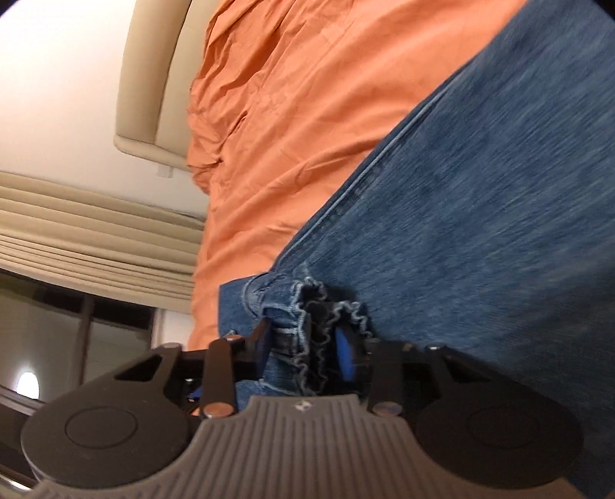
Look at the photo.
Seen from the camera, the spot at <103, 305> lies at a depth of 151 centimeters.
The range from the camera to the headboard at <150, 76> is 89 centimeters.
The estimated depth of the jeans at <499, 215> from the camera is 8 centimeters.
